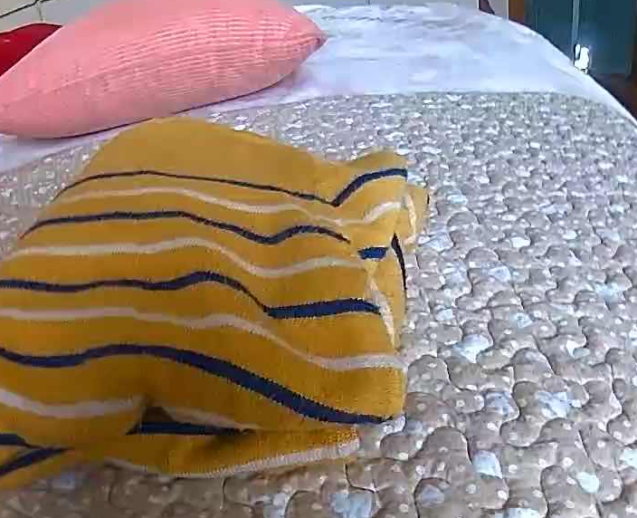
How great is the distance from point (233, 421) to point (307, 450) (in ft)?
0.081

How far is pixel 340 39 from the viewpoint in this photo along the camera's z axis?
823 mm

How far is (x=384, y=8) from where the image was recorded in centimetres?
114.5

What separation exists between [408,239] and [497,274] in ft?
0.146

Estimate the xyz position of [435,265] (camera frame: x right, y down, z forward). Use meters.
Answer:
(0.054, 0.002, 0.258)

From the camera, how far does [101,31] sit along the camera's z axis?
0.545m

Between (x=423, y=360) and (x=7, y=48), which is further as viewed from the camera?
(x=7, y=48)

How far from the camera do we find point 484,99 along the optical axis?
49.5 cm

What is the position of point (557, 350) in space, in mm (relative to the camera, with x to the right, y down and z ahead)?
(92, 31, 200)

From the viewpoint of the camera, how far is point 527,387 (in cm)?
18.4

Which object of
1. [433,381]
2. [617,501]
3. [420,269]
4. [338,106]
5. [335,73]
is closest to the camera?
[617,501]

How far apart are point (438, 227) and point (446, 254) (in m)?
0.027

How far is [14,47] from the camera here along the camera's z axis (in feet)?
3.036

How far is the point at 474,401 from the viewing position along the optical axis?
18.3 cm

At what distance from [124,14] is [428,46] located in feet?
1.311

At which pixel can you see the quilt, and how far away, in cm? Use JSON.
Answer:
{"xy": [594, 433], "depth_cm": 16.4}

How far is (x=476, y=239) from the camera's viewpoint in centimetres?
27.6

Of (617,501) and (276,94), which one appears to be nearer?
(617,501)
